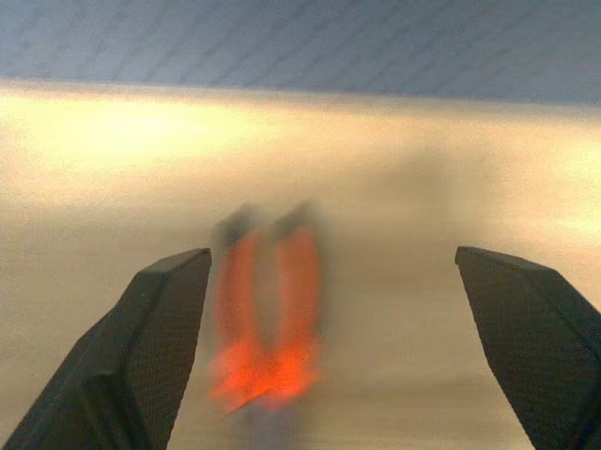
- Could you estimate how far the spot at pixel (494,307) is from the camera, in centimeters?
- 8.6 centimeters
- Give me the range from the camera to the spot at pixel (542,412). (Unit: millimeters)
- 70 millimeters
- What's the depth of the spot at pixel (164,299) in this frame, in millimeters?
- 71 millimeters
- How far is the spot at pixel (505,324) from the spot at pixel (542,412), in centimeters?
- 1.8 centimeters
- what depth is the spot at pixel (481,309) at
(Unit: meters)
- 0.092 meters
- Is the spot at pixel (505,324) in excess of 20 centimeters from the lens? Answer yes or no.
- no
